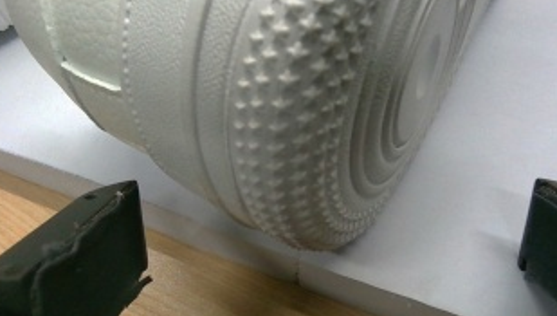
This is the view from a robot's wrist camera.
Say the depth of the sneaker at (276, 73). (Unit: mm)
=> It's 48 mm away.
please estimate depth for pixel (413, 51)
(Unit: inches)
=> Approximately 2.6 in.
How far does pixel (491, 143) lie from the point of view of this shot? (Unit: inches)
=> Roughly 4.7 in from the viewpoint.
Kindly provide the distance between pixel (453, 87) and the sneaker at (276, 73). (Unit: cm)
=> I get 11.1 cm.
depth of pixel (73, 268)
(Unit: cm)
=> Depth: 6.5 cm.
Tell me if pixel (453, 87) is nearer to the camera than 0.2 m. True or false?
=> True.
